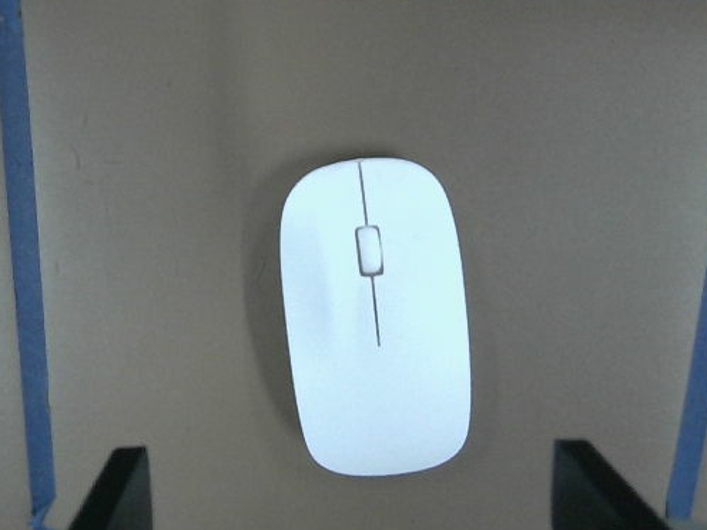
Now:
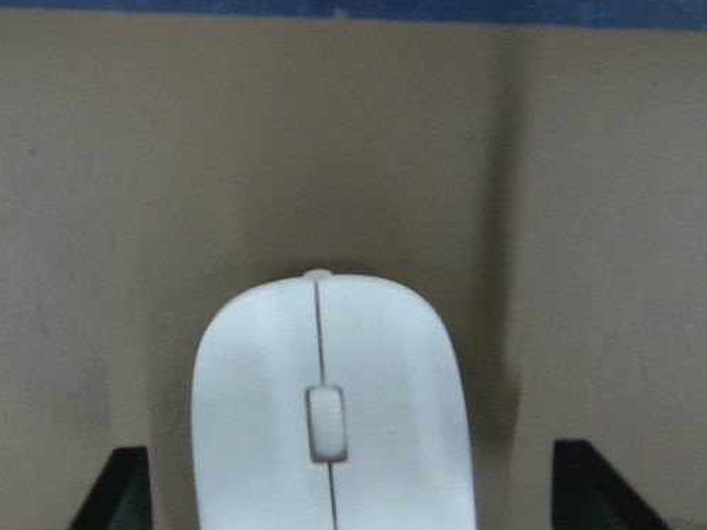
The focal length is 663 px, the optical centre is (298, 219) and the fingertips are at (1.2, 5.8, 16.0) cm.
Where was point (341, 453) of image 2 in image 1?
[379, 268]
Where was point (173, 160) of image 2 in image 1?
[263, 87]
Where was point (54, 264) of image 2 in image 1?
[181, 160]
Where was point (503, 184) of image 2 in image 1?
[478, 98]
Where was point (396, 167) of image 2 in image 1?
[410, 87]
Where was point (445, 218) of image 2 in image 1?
[442, 121]
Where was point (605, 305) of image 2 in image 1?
[547, 178]
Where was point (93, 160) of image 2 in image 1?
[209, 88]
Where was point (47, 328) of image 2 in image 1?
[174, 205]
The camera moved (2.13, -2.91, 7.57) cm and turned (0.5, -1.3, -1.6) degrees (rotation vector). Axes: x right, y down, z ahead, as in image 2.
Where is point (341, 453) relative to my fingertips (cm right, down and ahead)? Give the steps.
Same point in image 1: (379, 268)
Lens distortion: small
With the camera's turn undone = (379, 268) rotated by (-0.5, 1.3, 1.6) degrees = (393, 276)
Parallax in y = 276 − 453 = -177 px
Pixels from centre = 276 − 219 = 57 px
Depth = (focal length × move down − pixels from centre × move ahead) ÷ parallax = (663 × (-2.91) − 57 × 7.57) ÷ (-177) = (-1929.33 − 431.49) ÷ (-177) = -2360.82 ÷ (-177) = 13.3 cm
Right of the camera = (x − centre x) × depth ÷ focal length = (341 − 298) × 13.3 ÷ 663 = 0.9 cm
Down from the camera = (y − centre y) × depth ÷ focal length = (453 − 219) × 13.3 ÷ 663 = 4.7 cm
Offset = (right, down, depth) − fingertips = (0.9, 4.7, 13.3) − (1.2, 5.8, 16.0) = (-0.3, -1.1, -2.7) cm
Between the fingers? maybe
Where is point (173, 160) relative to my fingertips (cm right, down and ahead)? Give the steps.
Same point in image 1: (263, 87)
Lens distortion: small
With the camera's turn undone = (263, 87) rotated by (-0.5, 1.3, 1.6) degrees = (282, 92)
Parallax in x = 282 − 173 = 109 px
Pixels from centre = 282 − 298 = -16 px
Depth = (focal length × move right − pixels from centre × move ahead) ÷ parallax = (663 × 2.13 − (-16) × 7.57) ÷ 109 = (1412.19 − (-121.12)) ÷ 109 = 1533.31 ÷ 109 = 14.1 cm
Right of the camera = (x − centre x) × depth ÷ focal length = (173 − 298) × 14.1 ÷ 663 = -2.7 cm
Down from the camera = (y − centre y) × depth ÷ focal length = (160 − 219) × 14.1 ÷ 663 = -1.3 cm
Offset = (right, down, depth) − fingertips = (-2.7, -1.3, 14.1) − (1.2, 5.8, 16.0) = (-3.9, -7.1, -1.9) cm
Between the fingers? no
